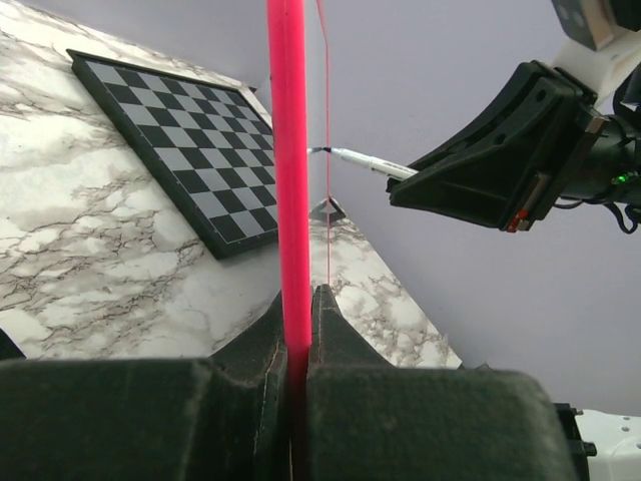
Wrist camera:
1. Pick the farther one: point (129, 141) or point (8, 327).
point (129, 141)
2. From the camera's point of view, is point (156, 389) more than 2 centimeters away? Answer yes or no.
yes
3. what depth is point (422, 428) at
3.0 centimeters
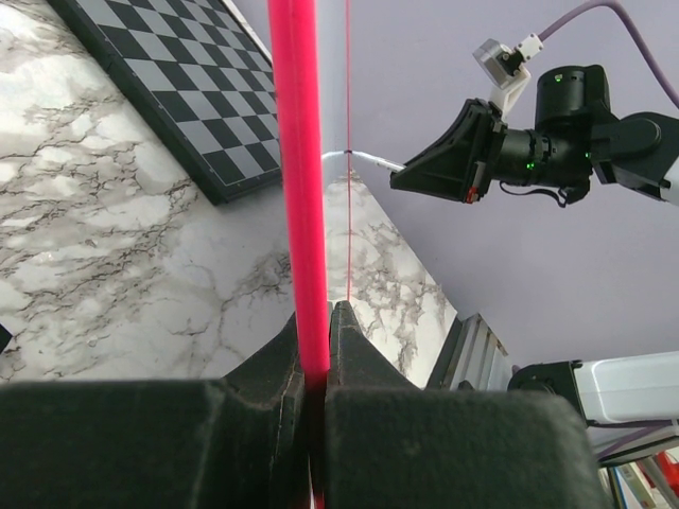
4. Pick the farther one: point (114, 213) or point (203, 55).
point (203, 55)
5. From the camera's point of view, is point (625, 104) more than 30 centimeters away? Answer yes or no.
yes
6. what depth is point (131, 428) at
3.2 centimeters
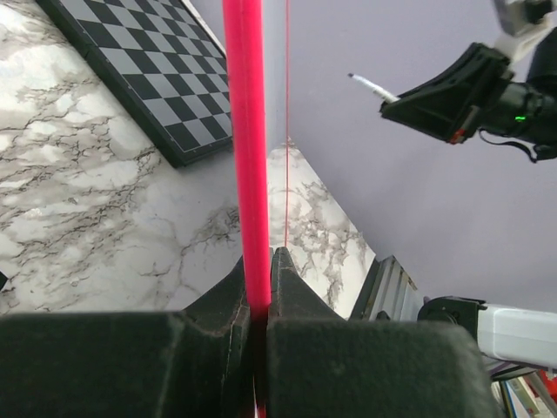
7. Pick the farther one: point (359, 213) or point (24, 252).
point (359, 213)
8. From the camera's point of view, is point (116, 183) more than 20 centimeters away? Answer yes or no.
yes
9. what depth is point (441, 153) at
64.5 centimeters
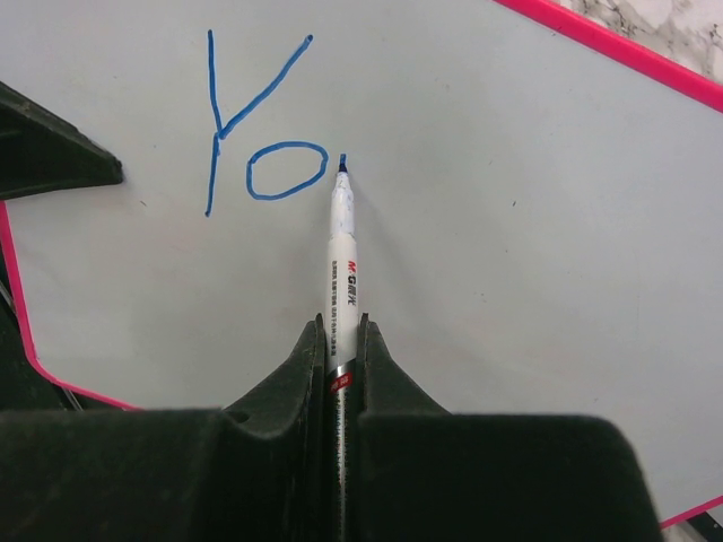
10. Pick the farther one: point (602, 64) or point (31, 298).
point (31, 298)
11. From the camera's point of view, is point (327, 347) more than 20 centimeters away? Answer yes or no.
no
12. what depth is point (286, 57) at
13.6 centimeters
